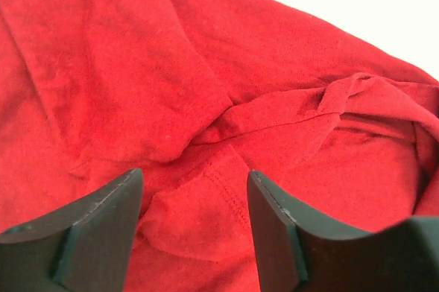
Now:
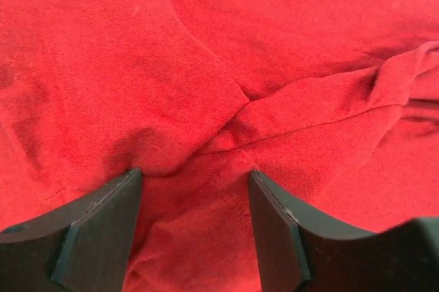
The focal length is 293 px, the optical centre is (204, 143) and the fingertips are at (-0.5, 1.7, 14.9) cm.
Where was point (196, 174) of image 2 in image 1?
[191, 160]
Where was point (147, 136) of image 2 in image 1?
[159, 124]
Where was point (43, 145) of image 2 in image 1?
[73, 127]
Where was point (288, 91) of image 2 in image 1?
[261, 99]
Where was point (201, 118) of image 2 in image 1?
[200, 112]
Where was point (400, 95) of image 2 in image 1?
[339, 106]
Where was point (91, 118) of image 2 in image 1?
[116, 107]
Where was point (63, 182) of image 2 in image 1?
[86, 157]
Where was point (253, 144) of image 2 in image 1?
[234, 137]
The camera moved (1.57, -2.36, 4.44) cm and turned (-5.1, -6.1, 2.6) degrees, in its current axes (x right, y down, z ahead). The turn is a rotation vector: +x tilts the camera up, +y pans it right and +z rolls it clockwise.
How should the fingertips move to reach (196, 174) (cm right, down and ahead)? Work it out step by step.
In image 1: (191, 160)
Lens distortion: small
With the camera's turn undone = (191, 160) rotated by (5.1, 6.1, -2.6) degrees = (222, 134)
Shift in y = 134 - 174 = -40 px
Pixels from centre = 134 - 143 = -9 px
Depth = (focal length × move down - pixels from centre × move ahead) / shift = (293 × (-2.36) - (-9) × 4.44) / (-40) = (-691.48 - (-39.96)) / (-40) = -651.52 / (-40) = 16.3 cm
Right of the camera = (x - centre x) × depth / focal length = (196 - 204) × 16.3 / 293 = -0.4 cm
Down from the camera = (y - centre y) × depth / focal length = (174 - 143) × 16.3 / 293 = 1.7 cm
From the fingertips = (right, down, depth) - fingertips = (-0.4, 1.7, 16.3) - (-0.5, 1.7, 14.9) = (0.1, 0.0, 1.4) cm
Would closing now pinch that exact spot? maybe
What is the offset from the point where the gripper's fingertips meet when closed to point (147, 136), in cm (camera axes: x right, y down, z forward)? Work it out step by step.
In image 1: (159, 124)
Lens distortion: small
With the camera's turn undone = (159, 124) rotated by (5.1, 6.1, -2.6) degrees = (189, 99)
Shift in x = 189 - 147 = 42 px
Pixels from centre = 189 - 204 = -15 px
Depth = (focal length × move right - pixels from centre × move ahead) / shift = (293 × 1.57 - (-15) × 4.44) / 42 = (460.01 - (-66.6)) / 42 = 526.61 / 42 = 12.5 cm
Right of the camera = (x - centre x) × depth / focal length = (147 - 204) × 12.5 / 293 = -2.4 cm
Down from the camera = (y - centre y) × depth / focal length = (136 - 143) × 12.5 / 293 = -0.3 cm
From the fingertips = (right, down, depth) - fingertips = (-2.4, -0.3, 12.5) - (-0.5, 1.7, 14.9) = (-1.9, -2.0, -2.4) cm
Would closing now pinch that exact spot? no
